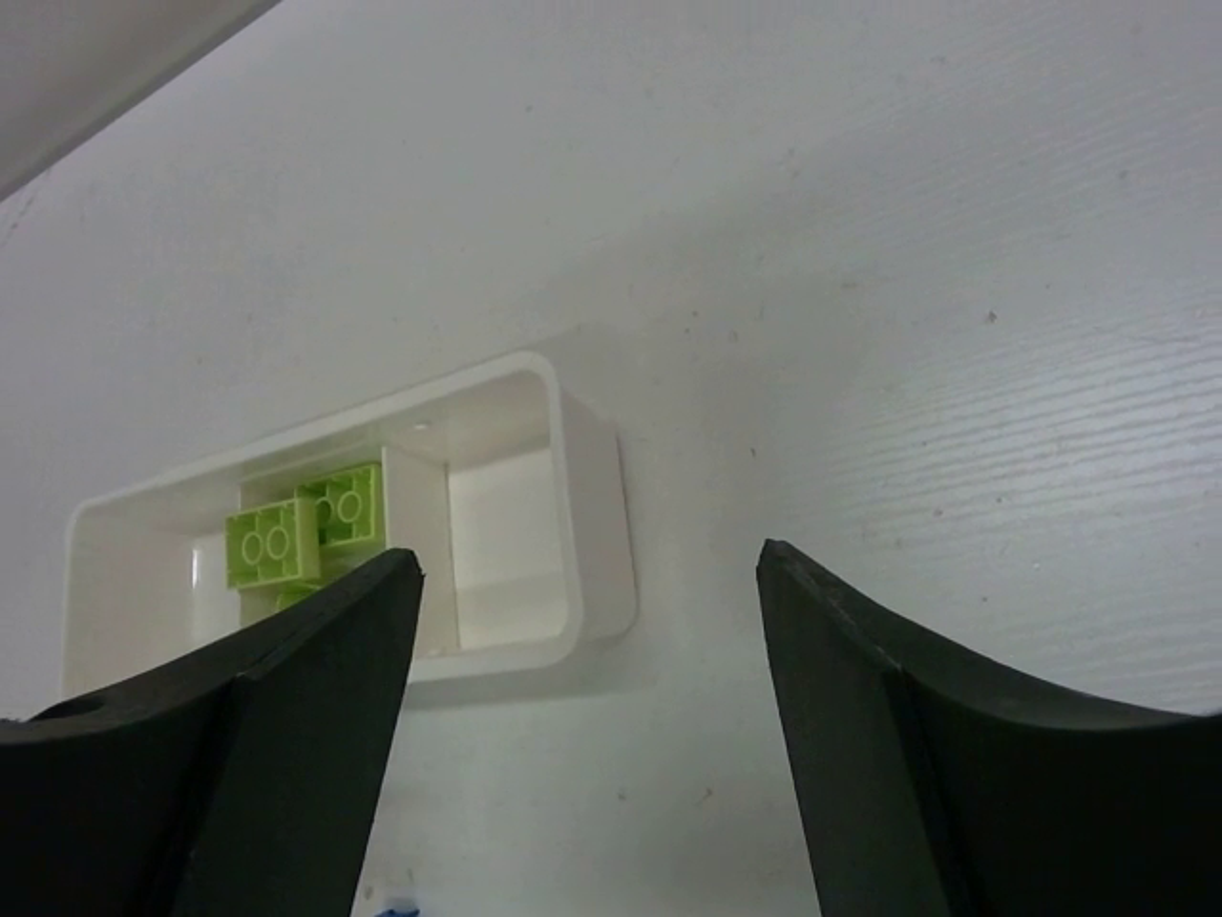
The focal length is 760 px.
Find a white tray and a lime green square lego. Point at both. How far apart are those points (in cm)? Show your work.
White tray: pixel (499, 463), depth ~ 31.1 cm
Lime green square lego: pixel (270, 539), depth ~ 30.3 cm
Gap across the image ~ 9.7 cm
Depth gap = 31.1 - 30.3 = 0.8 cm
Straight-line distance = sqrt(gap across the image**2 + depth gap**2) = sqrt(9.7**2 + 0.8**2) = 9.7 cm
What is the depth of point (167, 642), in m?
0.375
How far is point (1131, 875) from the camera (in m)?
0.047
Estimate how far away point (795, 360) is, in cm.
26.5
